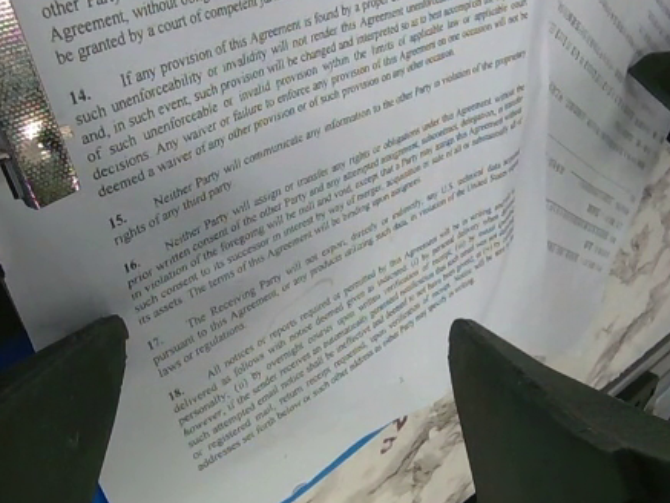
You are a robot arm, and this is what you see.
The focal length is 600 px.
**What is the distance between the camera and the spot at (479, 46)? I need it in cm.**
Roughly 21.3 centimeters from the viewpoint.

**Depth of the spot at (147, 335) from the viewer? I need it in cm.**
The spot at (147, 335) sits about 15.7 centimeters away.

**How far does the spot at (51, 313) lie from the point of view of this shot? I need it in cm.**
Close to 13.6 centimeters.

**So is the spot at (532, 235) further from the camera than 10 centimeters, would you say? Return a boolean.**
True

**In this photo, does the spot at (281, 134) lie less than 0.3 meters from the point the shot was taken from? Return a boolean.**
True

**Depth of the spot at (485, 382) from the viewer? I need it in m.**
0.120 meters.

